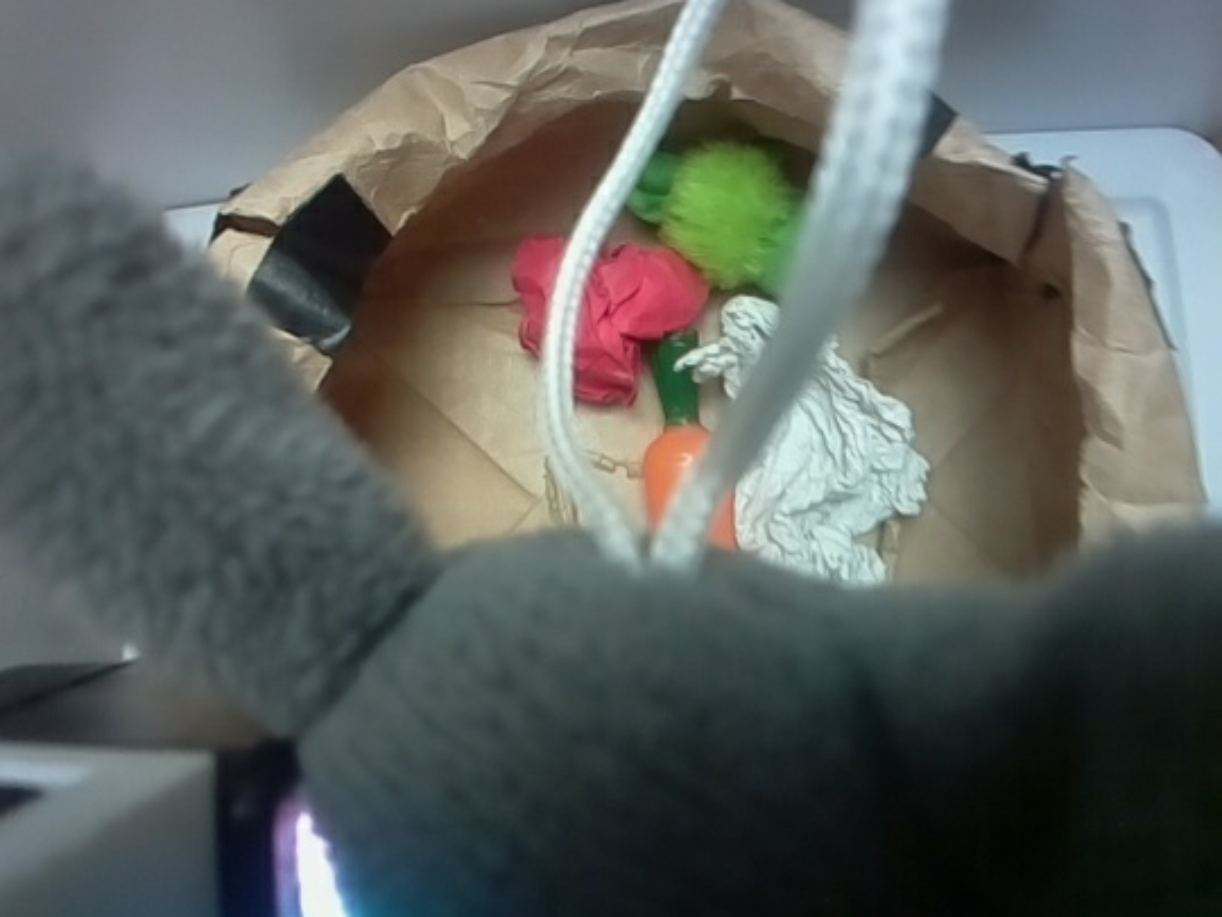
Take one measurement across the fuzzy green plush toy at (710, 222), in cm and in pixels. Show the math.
True span ~ 4.2 cm
Endpoints: (699, 269), (731, 139)
Span in pixels = sqrt((731 - 699)**2 + (269 - 139)**2) = 134 px
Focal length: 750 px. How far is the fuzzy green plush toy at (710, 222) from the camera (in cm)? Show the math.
Depth = focal length * true span / span in pixels = 750 * 4.2 / 134 = 23.5 cm
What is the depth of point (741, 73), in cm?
18.3
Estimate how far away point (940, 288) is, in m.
0.251
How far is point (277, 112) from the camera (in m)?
0.230
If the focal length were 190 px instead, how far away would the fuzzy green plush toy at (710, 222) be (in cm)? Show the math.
Depth = focal length * true span / span in pixels = 190 * 4.2 / 134 = 6.0 cm
